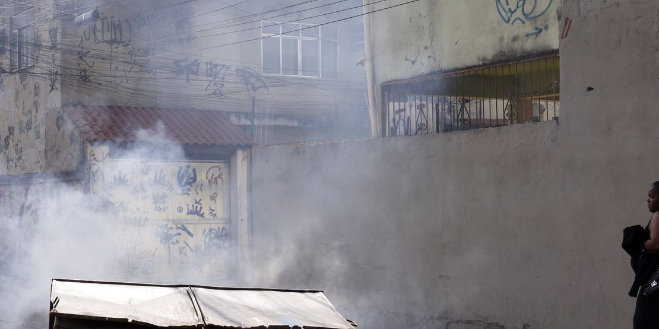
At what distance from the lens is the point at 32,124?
18.2 meters

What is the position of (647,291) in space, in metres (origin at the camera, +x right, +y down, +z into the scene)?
(2.46, 0.99, 6.56)

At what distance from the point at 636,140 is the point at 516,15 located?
3390 millimetres

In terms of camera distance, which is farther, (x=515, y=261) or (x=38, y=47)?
(x=38, y=47)

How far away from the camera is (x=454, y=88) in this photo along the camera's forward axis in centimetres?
1140

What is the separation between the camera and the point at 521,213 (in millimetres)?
8483

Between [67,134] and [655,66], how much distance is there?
12.2 metres

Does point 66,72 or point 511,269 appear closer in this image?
point 511,269

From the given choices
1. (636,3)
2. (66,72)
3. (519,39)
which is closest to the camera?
(636,3)

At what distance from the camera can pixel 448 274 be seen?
9218mm

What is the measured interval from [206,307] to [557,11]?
20.5 ft

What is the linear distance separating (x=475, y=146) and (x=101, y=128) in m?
9.08

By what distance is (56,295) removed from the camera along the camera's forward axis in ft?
13.8

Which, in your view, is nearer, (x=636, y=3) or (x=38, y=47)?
(x=636, y=3)

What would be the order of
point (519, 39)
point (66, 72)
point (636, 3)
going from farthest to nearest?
point (66, 72)
point (519, 39)
point (636, 3)

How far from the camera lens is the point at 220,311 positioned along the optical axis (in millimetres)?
4312

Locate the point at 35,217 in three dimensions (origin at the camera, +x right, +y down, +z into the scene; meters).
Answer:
(-6.39, 1.15, 17.55)

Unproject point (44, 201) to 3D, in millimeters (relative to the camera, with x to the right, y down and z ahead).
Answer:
(-6091, 786, 17275)

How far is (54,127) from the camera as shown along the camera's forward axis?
17136 mm

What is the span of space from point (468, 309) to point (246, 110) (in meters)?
10.9

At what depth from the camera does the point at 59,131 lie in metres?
16.9

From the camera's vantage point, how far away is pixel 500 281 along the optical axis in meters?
8.64

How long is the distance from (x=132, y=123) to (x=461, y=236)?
9.00m
